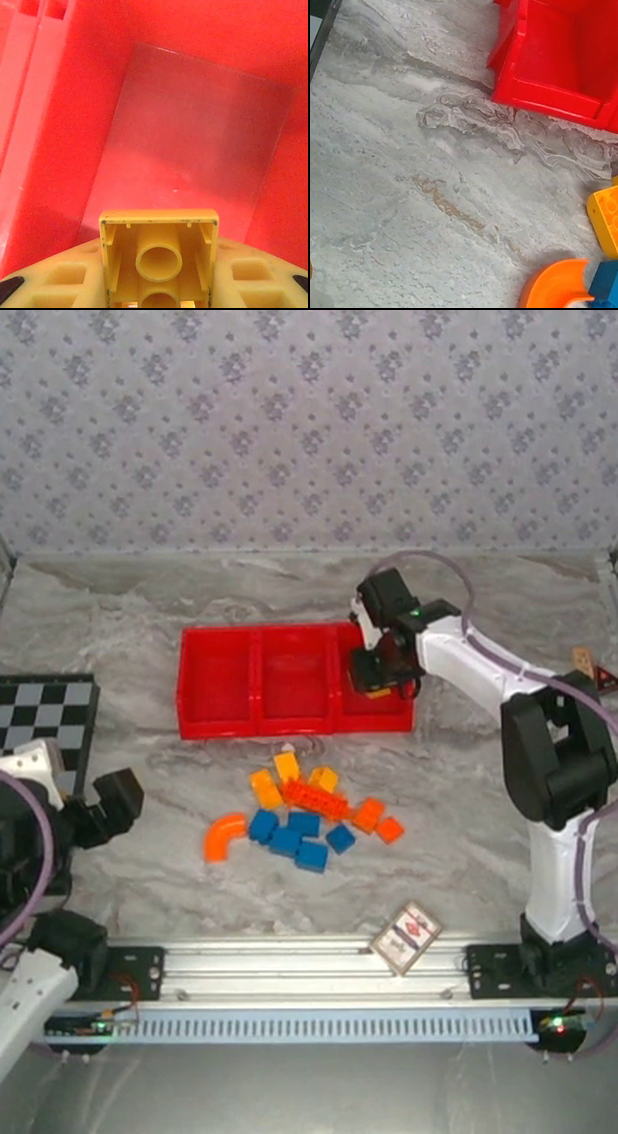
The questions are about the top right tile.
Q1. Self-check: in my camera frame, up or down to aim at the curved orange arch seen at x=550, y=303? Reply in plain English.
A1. In the gripper's camera frame, the direction toward the curved orange arch seen at x=550, y=303 is down.

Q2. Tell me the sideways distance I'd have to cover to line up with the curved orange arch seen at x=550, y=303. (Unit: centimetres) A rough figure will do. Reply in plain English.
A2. The off-center distance of the curved orange arch seen at x=550, y=303 from the gripper centerline is 4 cm right.

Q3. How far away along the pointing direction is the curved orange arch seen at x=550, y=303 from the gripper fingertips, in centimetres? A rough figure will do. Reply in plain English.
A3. The approach depth from the fingertips to the curved orange arch seen at x=550, y=303 is about 14 cm.

